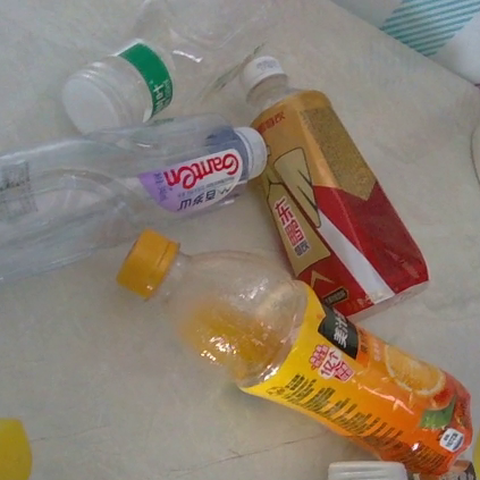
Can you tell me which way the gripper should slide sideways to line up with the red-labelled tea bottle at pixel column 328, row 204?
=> Right.
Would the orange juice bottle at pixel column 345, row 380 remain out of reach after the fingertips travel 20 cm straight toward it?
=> No.
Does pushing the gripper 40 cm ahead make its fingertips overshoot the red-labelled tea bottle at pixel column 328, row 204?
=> Yes.
